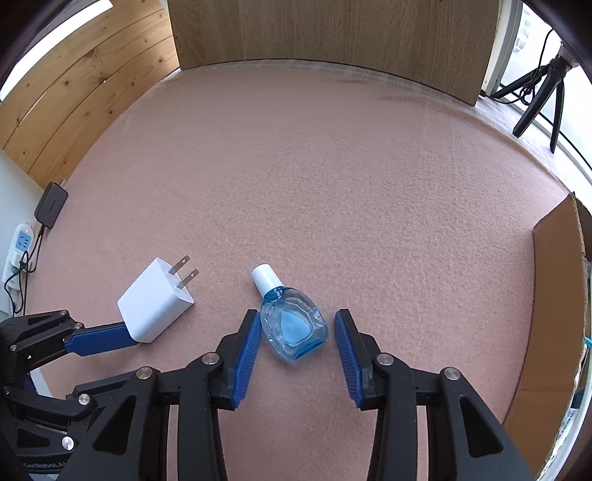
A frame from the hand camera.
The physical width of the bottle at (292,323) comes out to 2.9 cm.
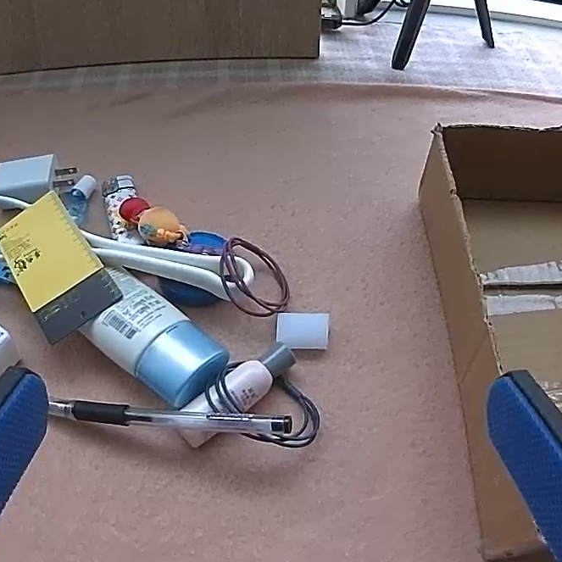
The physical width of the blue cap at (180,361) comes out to 3.6 cm.
